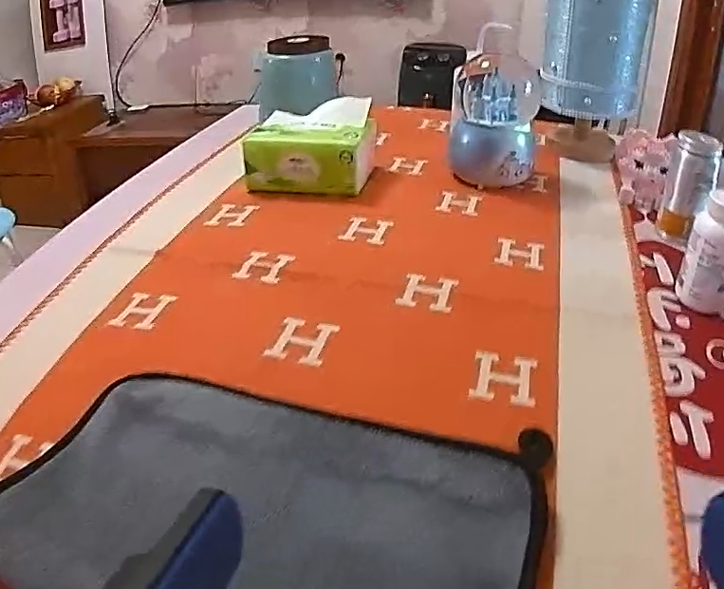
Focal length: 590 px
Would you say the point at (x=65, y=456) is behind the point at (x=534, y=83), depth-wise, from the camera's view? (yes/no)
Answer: No
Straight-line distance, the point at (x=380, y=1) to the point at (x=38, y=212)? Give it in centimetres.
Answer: 172.3
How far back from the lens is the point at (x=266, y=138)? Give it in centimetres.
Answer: 62.0
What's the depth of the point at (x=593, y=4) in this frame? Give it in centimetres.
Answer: 60.3
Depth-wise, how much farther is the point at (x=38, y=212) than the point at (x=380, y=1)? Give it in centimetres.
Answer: 35.8
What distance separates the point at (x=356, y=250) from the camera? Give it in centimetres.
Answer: 53.4
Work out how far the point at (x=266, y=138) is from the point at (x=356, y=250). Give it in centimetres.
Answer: 18.8
